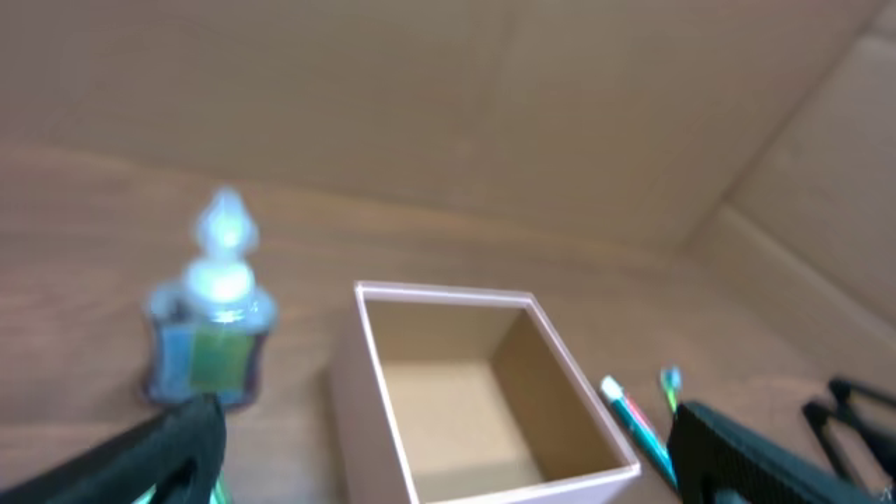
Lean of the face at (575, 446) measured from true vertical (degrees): 1 deg
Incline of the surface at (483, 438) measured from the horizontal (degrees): 0 deg
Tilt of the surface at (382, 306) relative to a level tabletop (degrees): 88 deg
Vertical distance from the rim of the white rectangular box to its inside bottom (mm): 102 millimeters
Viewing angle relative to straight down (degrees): 58 deg
